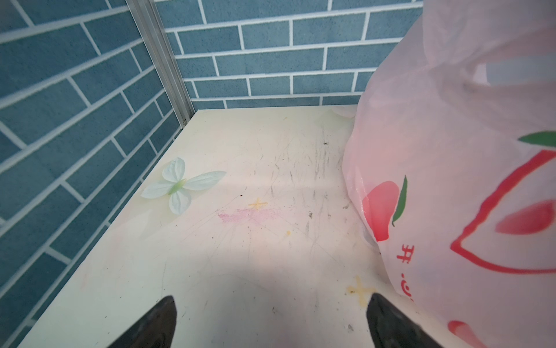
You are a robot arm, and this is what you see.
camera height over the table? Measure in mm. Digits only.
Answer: 190
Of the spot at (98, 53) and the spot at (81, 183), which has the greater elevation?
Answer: spot at (98, 53)
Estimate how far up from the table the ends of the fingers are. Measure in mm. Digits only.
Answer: 88
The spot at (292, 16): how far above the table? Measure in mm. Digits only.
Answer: 137
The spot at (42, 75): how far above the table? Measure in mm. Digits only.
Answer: 140
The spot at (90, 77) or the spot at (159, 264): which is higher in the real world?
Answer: spot at (90, 77)
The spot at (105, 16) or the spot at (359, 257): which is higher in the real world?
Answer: spot at (105, 16)
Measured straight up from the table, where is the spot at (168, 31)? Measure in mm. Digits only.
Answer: 135
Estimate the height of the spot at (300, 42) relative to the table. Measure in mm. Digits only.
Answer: 101
